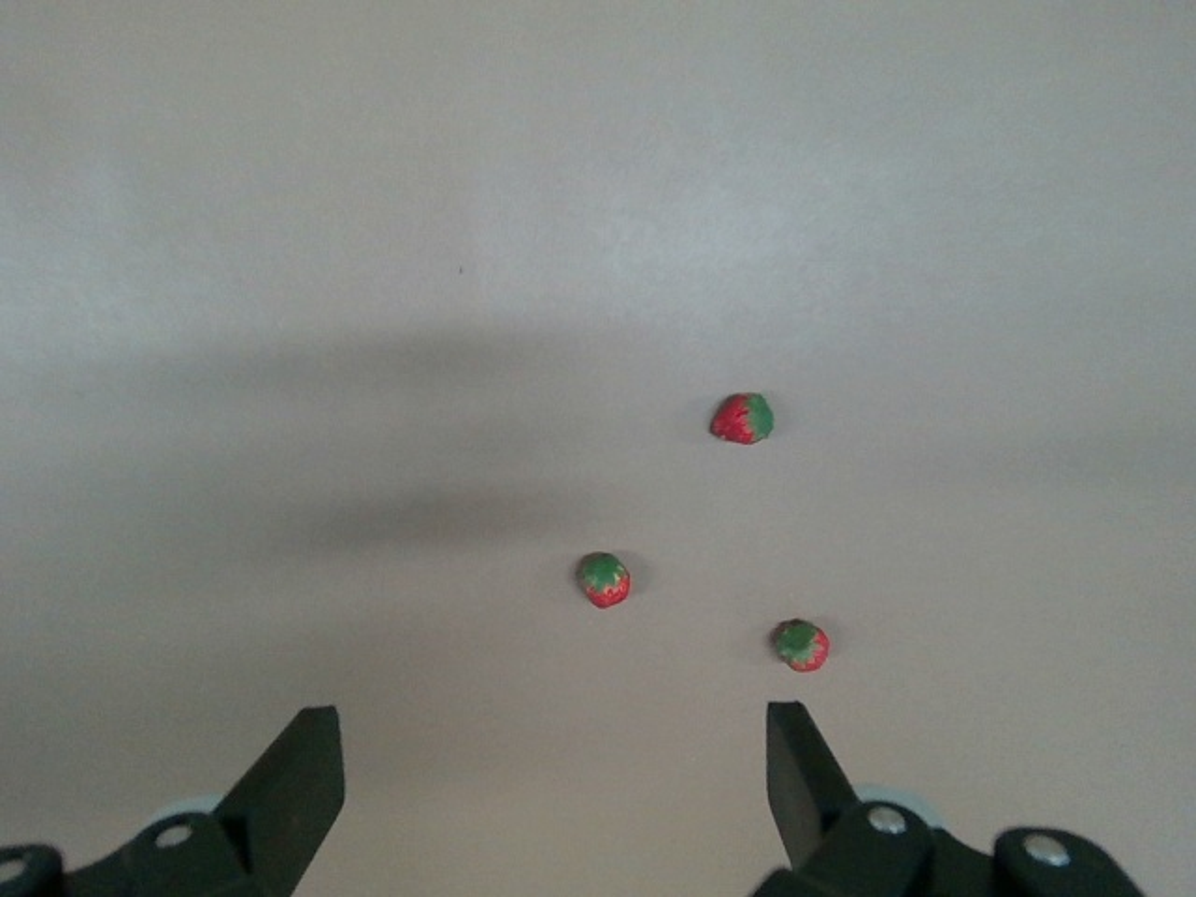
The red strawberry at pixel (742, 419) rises 0.026 m from the table.
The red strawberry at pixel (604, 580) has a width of 0.037 m.
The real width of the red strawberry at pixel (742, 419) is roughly 0.036 m.
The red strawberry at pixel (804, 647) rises 0.026 m from the table.
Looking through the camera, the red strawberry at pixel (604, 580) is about 0.455 m away.
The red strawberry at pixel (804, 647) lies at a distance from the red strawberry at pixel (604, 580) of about 0.138 m.
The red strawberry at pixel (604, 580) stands 0.024 m high.
